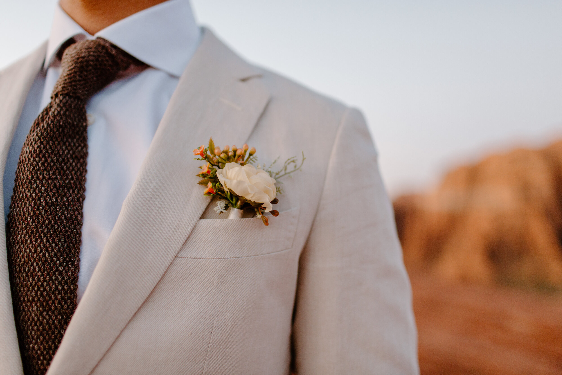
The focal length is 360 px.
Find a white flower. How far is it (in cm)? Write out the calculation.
Position in the image: (248, 183)
Edge pixels: (219, 169), (275, 196)
Size in the image = sqrt((275 - 219)^2 + (196 - 169)^2) = 62 px
Physical size ≈ 4.4 cm
Depth = focal length * physical size / size in the image = 360 * 4.4 / 62 = 25.5 cm
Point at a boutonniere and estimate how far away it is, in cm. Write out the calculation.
Position in the image: (241, 179)
Edge pixels: (195, 159), (281, 191)
Size in the image = sqrt((281 - 195)^2 + (191 - 159)^2) = 92 px
Physical size ≈ 6.8 cm
Depth = focal length * physical size / size in the image = 360 * 6.8 / 92 = 26.6 cm
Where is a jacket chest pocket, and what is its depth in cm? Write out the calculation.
Position in the image: (241, 237)
Edge pixels: (181, 247), (296, 228)
Size in the image = sqrt((296 - 181)^2 + (247 - 228)^2) = 117 px
Physical size ≈ 8.8 cm
Depth = focal length * physical size / size in the image = 360 * 8.8 / 117 = 27.1 cm
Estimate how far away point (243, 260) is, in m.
0.276
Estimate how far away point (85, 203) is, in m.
0.286
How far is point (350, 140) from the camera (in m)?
0.338
